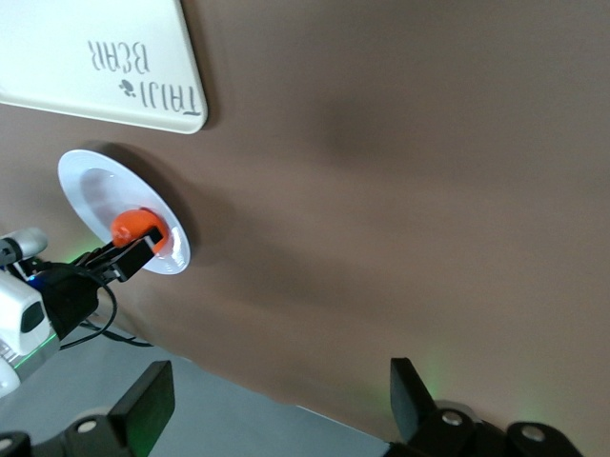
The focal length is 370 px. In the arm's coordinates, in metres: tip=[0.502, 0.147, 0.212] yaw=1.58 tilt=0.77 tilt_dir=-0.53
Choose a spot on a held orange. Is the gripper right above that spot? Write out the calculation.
Held orange: pixel (136, 226)
Going straight down, the gripper lands at: (405, 141)
Offset right in the picture ≈ -0.326 m
Offset up in the picture ≈ -0.181 m
Picture right, in the arm's axes = (cos(yaw), sin(yaw)) = (cos(1.58), sin(1.58)) = (-0.009, 1.000)
Picture up, in the arm's axes = (-sin(yaw), cos(yaw)) = (-1.000, -0.009)
Move = offset right × picture right + offset up × picture up = -0.326 × (-0.009, 1.000) + (-0.181) × (-1.000, -0.009) = (0.184, -0.324) m
New position = tip + move = (0.502, 0.147) + (0.184, -0.324) = (0.686, -0.177) m
Length of the move = √(0.184² + (-0.324)²) = 0.373 m
Lined up (within 0.02 m)? 0.373 ≥ 0.02, so no
